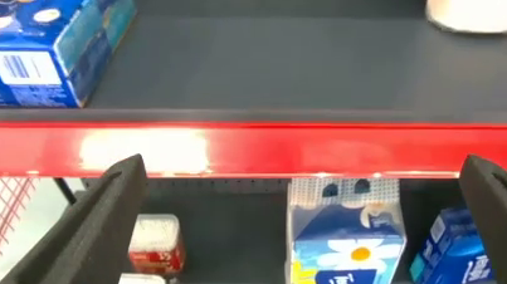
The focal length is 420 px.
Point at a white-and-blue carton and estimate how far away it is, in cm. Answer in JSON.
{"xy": [346, 253], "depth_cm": 49.9}
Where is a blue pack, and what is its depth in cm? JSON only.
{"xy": [453, 253], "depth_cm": 57.6}
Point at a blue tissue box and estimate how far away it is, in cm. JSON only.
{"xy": [6, 14], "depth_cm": 26.9}
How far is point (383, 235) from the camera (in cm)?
48.5
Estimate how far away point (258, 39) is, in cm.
35.8
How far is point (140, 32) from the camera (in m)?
0.366
